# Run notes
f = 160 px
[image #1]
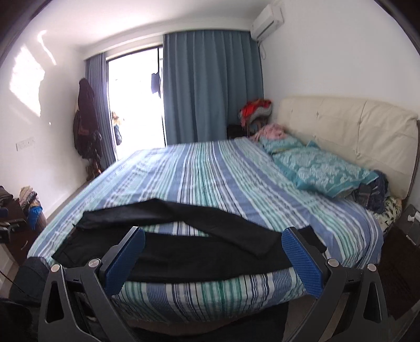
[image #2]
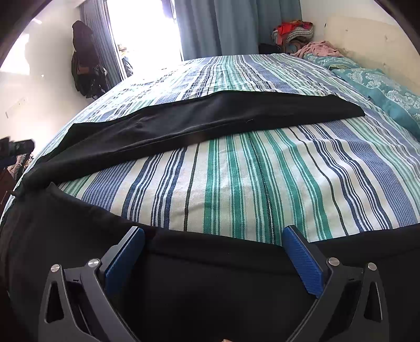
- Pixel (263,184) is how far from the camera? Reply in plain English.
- The image puts pixel (263,184) at a depth of 0.4 ft.
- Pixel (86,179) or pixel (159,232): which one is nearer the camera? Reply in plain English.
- Of pixel (86,179) and pixel (159,232), the lower depth value goes to pixel (159,232).
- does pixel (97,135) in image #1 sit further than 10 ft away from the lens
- No
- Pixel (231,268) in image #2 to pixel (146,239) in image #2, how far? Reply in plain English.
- A string stretched from pixel (231,268) in image #2 to pixel (146,239) in image #2 would measure 0.2 ft.
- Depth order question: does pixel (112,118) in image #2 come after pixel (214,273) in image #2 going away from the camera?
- Yes
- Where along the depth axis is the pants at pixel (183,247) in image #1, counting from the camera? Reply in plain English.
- The distance from the camera to the pants at pixel (183,247) in image #1 is 1.5 ft.
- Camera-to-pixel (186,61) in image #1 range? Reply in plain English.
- The z-distance from the camera to pixel (186,61) in image #1 is 6.9 ft.
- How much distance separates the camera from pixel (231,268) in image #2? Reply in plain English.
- Measured from the camera, pixel (231,268) in image #2 is 0.3 ft away.
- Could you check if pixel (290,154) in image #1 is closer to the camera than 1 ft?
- No
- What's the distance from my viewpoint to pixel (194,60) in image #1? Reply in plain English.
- The distance between the camera and pixel (194,60) in image #1 comes out to 6.9 ft.
